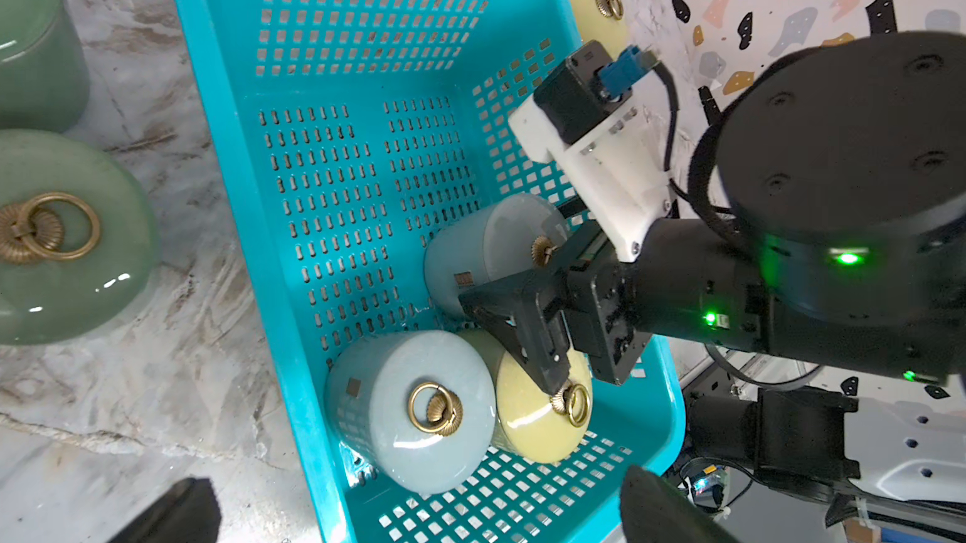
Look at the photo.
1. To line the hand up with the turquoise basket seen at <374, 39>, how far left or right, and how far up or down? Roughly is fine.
1 inch left, then 3 inches up
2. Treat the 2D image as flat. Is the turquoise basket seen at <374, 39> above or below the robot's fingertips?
above
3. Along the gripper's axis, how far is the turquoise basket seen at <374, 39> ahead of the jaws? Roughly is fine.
10 inches
